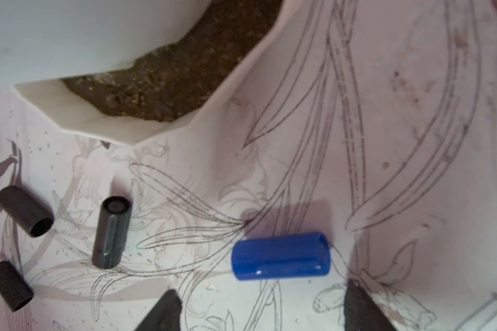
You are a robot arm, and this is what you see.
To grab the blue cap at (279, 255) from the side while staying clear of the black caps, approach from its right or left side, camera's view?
Right.
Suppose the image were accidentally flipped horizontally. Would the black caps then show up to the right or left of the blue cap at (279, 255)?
Right.
